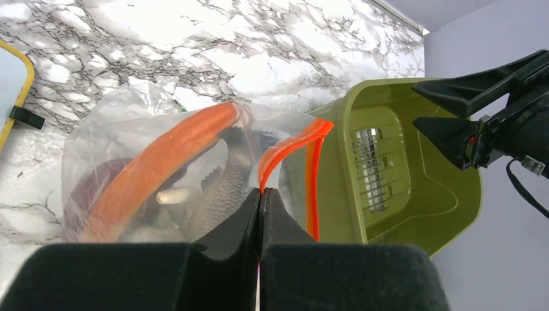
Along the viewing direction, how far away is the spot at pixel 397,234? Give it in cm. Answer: 54.1 cm.
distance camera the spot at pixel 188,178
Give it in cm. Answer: 23.7 cm.
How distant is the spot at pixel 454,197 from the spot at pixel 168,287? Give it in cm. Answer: 67.1 cm.
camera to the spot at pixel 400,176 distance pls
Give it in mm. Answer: 645 mm.
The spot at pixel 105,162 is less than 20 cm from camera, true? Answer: No.
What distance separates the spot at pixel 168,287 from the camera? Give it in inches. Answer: 1.2 in.
